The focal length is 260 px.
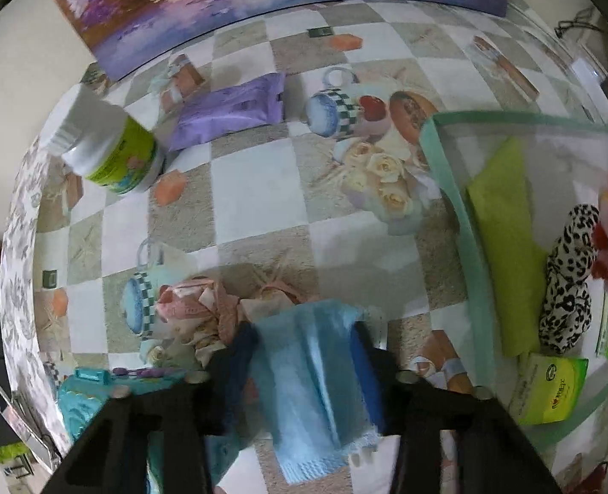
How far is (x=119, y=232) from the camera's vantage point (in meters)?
0.18

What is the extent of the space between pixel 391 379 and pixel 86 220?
286 mm

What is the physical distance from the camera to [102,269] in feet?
0.59

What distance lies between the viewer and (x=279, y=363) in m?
0.11

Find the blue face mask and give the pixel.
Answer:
(313, 391)

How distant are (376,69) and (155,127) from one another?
0.21 m

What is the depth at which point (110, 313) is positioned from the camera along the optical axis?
0.17 meters

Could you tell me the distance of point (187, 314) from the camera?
5.44 inches

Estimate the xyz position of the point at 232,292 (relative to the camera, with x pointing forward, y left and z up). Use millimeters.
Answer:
(159, 45, -28)

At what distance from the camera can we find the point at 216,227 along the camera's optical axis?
0.17 meters

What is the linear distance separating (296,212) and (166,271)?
0.336 feet

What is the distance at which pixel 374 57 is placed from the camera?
17.9cm

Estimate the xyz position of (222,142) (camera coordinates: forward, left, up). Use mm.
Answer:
(184, 62, 82)

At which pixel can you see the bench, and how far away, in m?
(258, 190), 0.170 m

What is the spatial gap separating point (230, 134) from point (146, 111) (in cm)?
12.7

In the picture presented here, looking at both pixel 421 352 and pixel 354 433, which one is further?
pixel 421 352

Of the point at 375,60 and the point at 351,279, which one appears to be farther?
the point at 375,60

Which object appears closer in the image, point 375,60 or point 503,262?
point 503,262

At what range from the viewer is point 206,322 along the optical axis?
13.7 centimetres
